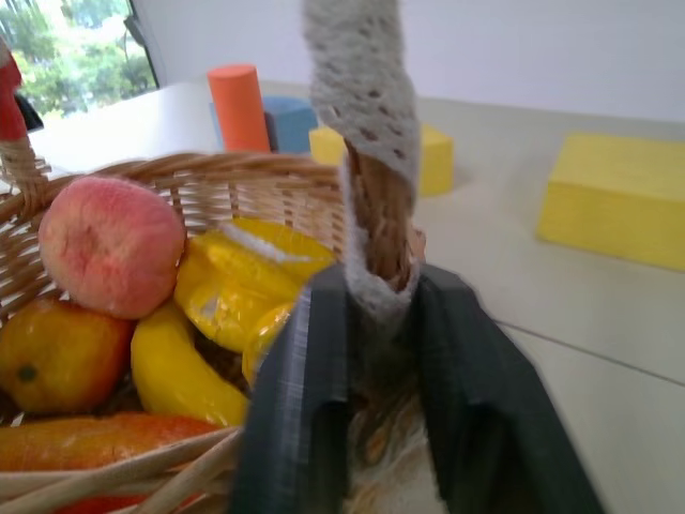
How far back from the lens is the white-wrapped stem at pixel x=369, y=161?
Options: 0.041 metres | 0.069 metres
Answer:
0.069 metres
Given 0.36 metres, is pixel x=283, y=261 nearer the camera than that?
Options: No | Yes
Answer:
Yes
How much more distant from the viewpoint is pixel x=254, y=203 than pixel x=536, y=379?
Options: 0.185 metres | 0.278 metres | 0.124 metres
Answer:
0.185 metres
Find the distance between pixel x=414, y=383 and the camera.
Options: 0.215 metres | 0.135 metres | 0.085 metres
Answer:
0.085 metres
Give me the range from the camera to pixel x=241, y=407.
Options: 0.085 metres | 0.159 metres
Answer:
0.159 metres
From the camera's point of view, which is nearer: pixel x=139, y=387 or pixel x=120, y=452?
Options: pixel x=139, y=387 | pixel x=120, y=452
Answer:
pixel x=120, y=452
